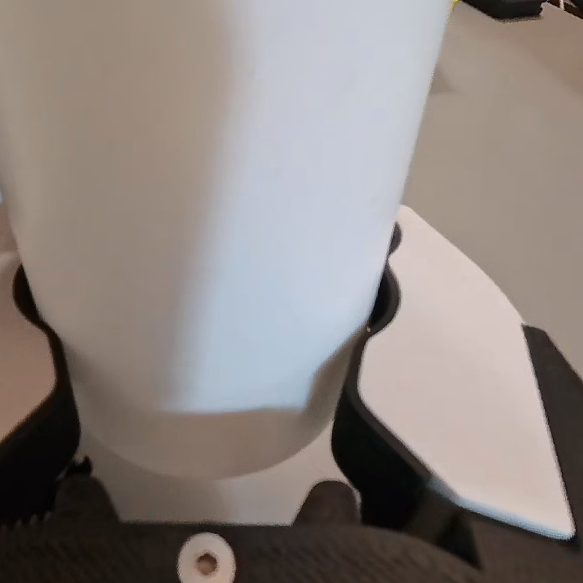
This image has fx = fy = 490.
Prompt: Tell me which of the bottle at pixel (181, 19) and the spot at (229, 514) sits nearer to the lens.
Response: the bottle at pixel (181, 19)

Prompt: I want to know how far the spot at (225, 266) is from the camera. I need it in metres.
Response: 0.067 metres

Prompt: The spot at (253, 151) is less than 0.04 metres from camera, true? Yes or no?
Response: no

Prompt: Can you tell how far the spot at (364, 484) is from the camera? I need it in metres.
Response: 0.082 metres

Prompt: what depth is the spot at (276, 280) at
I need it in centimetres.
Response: 7.2 centimetres

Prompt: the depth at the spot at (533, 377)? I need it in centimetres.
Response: 8.7 centimetres

